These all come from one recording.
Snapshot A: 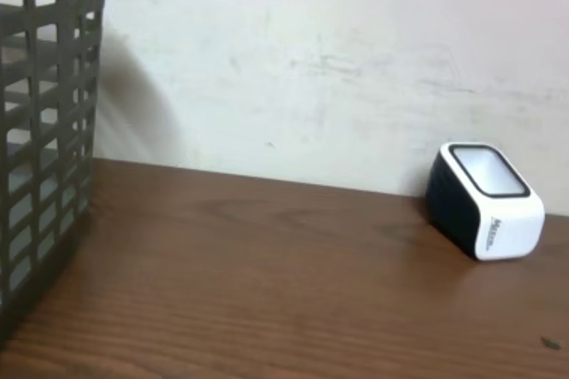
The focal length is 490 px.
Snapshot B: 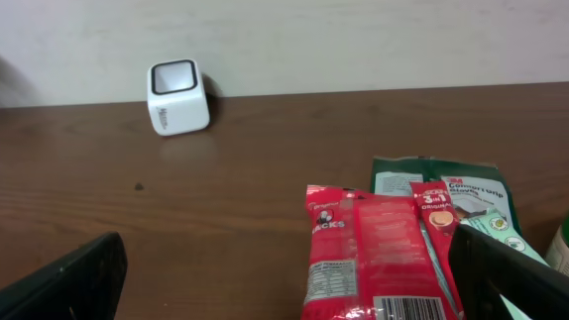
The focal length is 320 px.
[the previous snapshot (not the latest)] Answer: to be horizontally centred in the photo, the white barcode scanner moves left.
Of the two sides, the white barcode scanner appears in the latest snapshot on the left.
